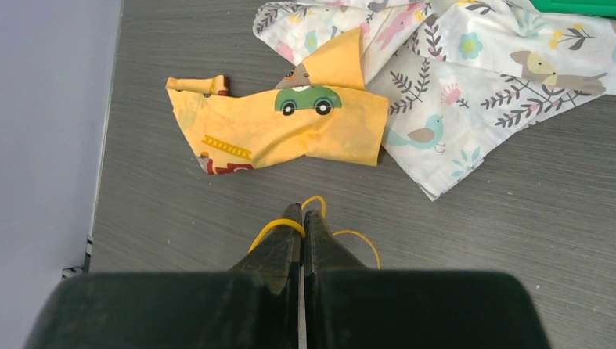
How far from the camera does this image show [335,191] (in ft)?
1.38

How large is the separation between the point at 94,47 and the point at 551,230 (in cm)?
82.6

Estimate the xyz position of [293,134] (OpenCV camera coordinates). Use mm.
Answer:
(-17, -50, 423)

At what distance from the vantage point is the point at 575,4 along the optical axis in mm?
277

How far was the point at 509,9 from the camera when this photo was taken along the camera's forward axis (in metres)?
0.30

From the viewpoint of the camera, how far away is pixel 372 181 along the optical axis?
1.306 feet

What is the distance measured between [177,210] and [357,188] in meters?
0.32

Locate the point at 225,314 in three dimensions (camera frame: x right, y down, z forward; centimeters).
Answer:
(-0.8, 1.3, 3.2)

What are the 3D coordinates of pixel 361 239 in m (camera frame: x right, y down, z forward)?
(0.064, 0.077, 0.406)

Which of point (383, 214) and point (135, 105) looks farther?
point (135, 105)

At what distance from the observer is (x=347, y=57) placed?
0.37 meters

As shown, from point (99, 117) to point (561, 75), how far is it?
0.80 meters

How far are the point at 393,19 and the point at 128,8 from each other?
52.5cm

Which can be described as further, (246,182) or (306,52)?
(246,182)

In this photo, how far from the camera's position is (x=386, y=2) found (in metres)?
0.36

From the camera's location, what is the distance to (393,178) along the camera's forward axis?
386mm

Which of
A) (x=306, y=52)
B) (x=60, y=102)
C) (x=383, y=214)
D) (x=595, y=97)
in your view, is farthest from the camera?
(x=60, y=102)

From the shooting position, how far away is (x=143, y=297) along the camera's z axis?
3.3 centimetres

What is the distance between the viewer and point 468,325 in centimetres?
3.1

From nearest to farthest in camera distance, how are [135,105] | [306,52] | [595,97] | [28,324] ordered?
[595,97] < [306,52] < [135,105] < [28,324]

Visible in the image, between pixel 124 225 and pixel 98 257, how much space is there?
0.375 ft

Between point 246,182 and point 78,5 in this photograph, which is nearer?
point 246,182

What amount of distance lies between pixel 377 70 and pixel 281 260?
1.043 feet
